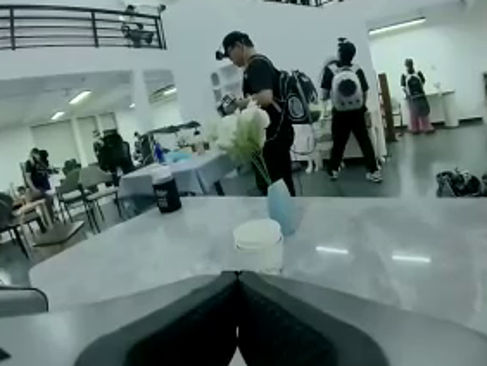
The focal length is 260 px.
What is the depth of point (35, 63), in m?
3.337
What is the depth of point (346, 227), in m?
0.533
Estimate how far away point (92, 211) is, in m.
3.040
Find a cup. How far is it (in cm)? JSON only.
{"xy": [256, 244], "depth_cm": 36.6}
